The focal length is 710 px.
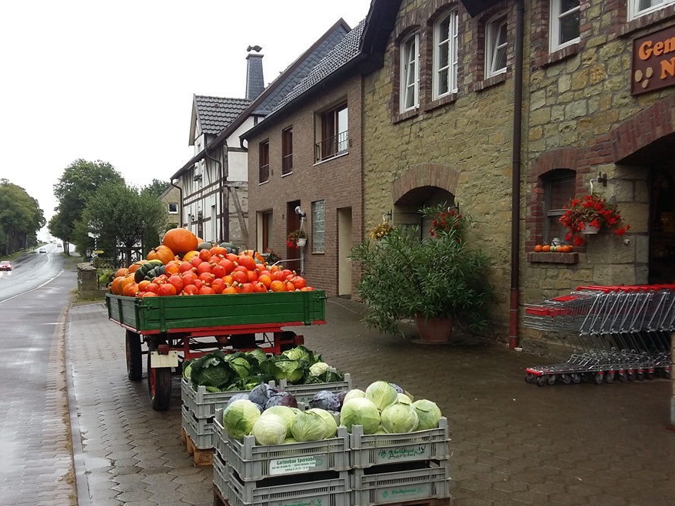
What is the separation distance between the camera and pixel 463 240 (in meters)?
12.2

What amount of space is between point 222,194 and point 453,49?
21.0m

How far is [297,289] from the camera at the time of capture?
784 cm

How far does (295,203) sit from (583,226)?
1408 cm

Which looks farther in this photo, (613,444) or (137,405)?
(137,405)

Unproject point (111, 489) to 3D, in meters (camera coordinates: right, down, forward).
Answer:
(-1.56, 1.64, 4.78)

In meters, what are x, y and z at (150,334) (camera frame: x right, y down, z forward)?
(-1.91, 0.83, 7.17)

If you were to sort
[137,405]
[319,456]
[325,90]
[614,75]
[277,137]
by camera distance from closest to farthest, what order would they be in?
1. [319,456]
2. [137,405]
3. [614,75]
4. [325,90]
5. [277,137]

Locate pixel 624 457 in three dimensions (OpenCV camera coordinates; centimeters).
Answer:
(215, 153, 534)

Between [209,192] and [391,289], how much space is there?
26.2 metres

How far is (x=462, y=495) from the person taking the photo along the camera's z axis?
4.50m

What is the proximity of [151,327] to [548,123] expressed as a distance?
656 centimetres

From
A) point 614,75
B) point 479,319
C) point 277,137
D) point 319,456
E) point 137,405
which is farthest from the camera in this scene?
point 277,137

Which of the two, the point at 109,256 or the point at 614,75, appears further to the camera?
the point at 109,256

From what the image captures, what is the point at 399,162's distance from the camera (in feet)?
49.0

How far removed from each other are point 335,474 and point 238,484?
20.8 inches

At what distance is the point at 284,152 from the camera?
23.4 m

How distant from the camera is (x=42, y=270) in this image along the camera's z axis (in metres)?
74.5

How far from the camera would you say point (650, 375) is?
8379 mm

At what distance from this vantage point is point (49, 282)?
165 feet

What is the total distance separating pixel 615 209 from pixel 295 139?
13963mm

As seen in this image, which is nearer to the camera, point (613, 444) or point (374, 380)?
point (613, 444)

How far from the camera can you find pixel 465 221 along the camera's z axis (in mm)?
12103
